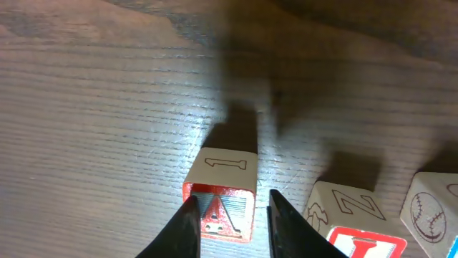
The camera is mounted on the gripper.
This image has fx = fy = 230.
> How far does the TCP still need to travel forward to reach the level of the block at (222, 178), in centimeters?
0.7 centimeters
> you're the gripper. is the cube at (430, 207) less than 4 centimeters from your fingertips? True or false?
false
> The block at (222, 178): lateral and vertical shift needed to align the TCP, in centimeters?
0.2 centimeters to the left, then 1.2 centimeters up
